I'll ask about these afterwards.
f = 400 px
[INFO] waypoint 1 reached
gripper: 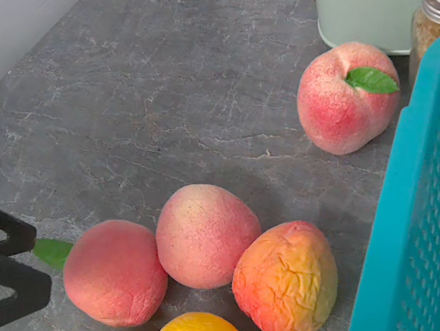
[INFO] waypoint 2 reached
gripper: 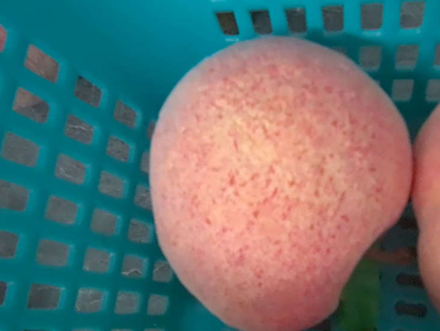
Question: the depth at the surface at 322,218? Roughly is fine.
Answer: 80 millimetres

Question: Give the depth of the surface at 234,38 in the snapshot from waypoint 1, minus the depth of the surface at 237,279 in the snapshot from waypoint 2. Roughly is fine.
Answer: 381 millimetres

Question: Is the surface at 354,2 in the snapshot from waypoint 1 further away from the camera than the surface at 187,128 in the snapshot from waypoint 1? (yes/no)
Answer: no

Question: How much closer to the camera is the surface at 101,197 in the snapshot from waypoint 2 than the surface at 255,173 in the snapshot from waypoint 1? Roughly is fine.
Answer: 239 millimetres

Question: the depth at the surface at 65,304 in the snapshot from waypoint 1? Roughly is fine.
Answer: 362 millimetres

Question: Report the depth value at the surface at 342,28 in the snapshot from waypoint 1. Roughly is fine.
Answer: 357 millimetres

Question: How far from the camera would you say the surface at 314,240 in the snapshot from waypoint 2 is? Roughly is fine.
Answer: 80 millimetres

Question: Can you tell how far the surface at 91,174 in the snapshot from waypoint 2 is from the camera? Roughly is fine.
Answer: 118 millimetres

